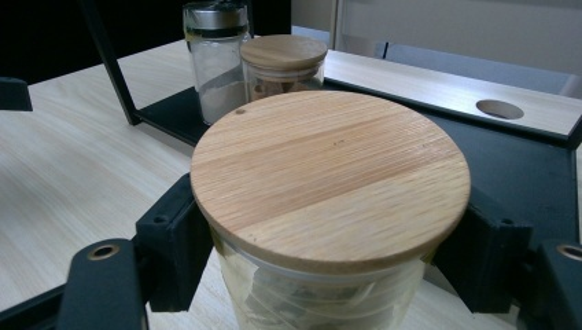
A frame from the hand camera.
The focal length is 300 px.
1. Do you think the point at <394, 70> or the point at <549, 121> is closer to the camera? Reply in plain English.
Comparing the point at <394, 70> with the point at <549, 121>, the nearer to the camera is the point at <549, 121>.
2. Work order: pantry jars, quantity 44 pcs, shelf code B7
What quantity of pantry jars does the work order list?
44 pcs
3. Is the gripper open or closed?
The gripper is open around the jar, with its fingers apart on either side.
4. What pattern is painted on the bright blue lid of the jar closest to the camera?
The lid of the closest jar isn't blue or painted; it is plain light-brown wood with a visible grain.
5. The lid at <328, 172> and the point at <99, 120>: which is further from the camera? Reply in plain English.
Of the pair the lid at <328, 172> and the point at <99, 120>, the one farther out is the point at <99, 120>.
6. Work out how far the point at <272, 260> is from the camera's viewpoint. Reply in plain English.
The z-distance from the camera to the point at <272, 260> is 6.2 cm.
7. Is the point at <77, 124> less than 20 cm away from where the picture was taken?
no
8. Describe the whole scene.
A black gripper has its fingers on either side of a clear jar with a round wooden lid, above a pale wood-grain table. Behind it, a smaller wooden-lidded jar and a glass container with a metallic and black top stand by a black rack. A light-coloured board with a round hole is on the right.
